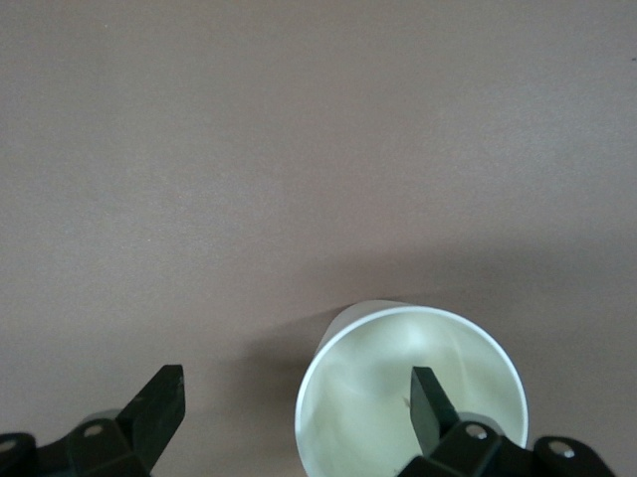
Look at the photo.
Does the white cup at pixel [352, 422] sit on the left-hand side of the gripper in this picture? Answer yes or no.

no

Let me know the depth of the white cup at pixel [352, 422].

approximately 18.9 centimeters

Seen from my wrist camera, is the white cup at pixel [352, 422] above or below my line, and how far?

2.9 centimeters down

